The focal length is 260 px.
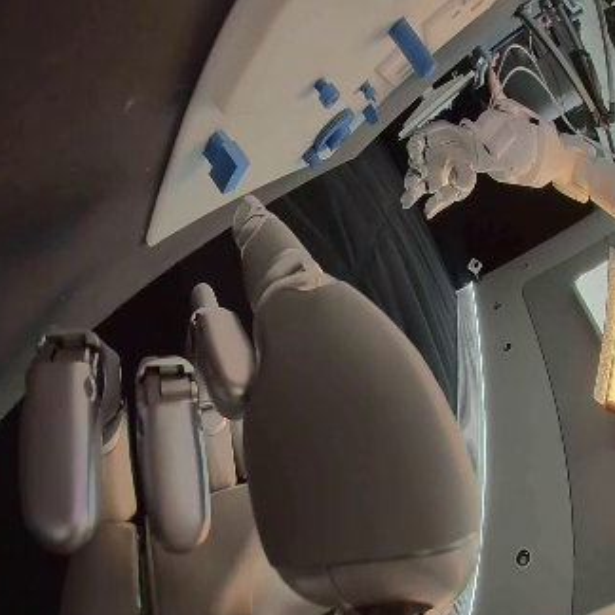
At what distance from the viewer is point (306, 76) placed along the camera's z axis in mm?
141

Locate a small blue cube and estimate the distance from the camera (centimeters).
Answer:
[223, 160], 13.9 centimeters

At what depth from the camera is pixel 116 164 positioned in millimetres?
98

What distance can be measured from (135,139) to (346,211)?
1063 mm

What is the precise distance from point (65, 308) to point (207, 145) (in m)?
0.146

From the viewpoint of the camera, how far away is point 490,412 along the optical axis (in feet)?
5.264

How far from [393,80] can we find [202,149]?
0.940 feet

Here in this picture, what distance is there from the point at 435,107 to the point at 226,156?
167.3 cm

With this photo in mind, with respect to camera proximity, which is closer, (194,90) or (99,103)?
(99,103)

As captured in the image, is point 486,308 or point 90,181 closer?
point 90,181

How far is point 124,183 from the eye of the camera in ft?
0.371

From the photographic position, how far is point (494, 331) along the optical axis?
2127 mm

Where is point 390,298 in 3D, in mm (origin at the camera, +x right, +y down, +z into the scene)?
(391, -35, 1185)

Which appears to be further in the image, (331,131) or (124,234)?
(331,131)

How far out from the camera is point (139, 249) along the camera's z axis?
0.607ft

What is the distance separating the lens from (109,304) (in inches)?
8.13

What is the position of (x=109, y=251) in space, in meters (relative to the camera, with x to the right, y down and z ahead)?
(-0.139, -0.035, 0.145)

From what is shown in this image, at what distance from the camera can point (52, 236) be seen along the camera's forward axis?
8.7 centimetres
